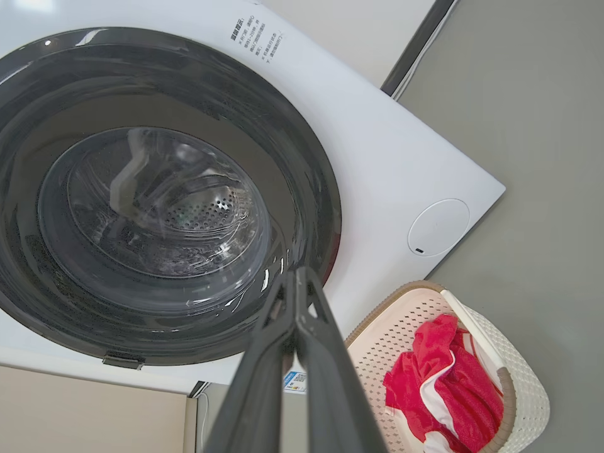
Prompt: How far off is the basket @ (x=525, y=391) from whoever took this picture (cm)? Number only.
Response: 31.3

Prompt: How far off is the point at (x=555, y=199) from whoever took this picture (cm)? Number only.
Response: 43.5

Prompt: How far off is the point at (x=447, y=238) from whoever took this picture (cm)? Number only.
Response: 48.9

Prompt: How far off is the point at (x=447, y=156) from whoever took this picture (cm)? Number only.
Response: 41.5

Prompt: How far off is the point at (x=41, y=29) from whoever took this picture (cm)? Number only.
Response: 27.3

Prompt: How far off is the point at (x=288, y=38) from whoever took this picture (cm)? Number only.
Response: 31.2

